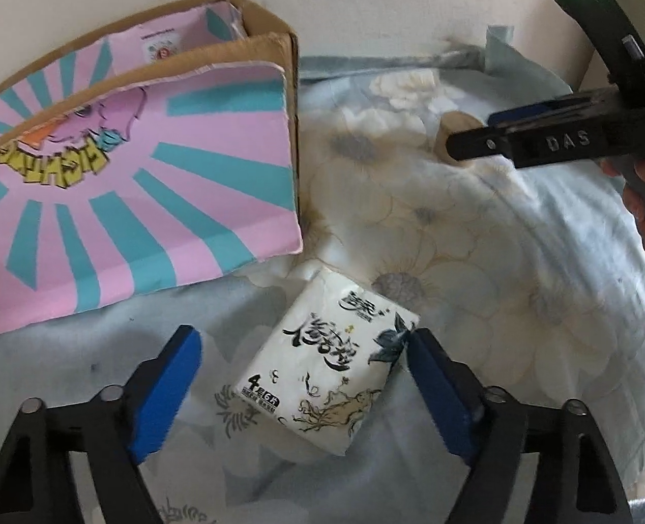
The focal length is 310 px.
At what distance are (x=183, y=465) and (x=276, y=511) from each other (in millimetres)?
44

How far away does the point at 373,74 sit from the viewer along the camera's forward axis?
24.3 cm

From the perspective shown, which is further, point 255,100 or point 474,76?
point 474,76

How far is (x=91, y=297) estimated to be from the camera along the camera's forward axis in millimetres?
124

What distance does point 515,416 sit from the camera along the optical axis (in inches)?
2.56

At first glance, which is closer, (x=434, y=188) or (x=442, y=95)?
(x=434, y=188)

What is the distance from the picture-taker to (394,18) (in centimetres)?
20.1

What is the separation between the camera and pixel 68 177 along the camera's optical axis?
3.05 inches

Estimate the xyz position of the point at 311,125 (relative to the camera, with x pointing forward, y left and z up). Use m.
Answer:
(0.208, 0.007, 0.098)

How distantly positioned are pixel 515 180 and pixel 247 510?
25.7 centimetres

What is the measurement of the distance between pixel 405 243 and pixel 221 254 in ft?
0.303

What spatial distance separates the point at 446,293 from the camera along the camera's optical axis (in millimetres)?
146

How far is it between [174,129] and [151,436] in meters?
0.092

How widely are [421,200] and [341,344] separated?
0.104 meters

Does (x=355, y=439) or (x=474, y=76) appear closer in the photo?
(x=355, y=439)

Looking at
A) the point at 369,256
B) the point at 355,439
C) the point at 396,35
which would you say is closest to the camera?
the point at 355,439

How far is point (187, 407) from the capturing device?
0.375 ft

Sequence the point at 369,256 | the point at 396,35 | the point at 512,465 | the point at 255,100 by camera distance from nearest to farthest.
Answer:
the point at 512,465 → the point at 255,100 → the point at 369,256 → the point at 396,35

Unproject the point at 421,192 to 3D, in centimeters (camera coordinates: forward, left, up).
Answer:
(18.1, -6.1, 4.2)

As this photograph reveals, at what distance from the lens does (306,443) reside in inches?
4.38

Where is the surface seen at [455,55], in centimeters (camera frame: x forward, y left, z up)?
(23.9, -13.5, 20.5)

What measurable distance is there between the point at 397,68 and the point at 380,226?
0.183 meters

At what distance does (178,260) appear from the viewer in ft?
0.411
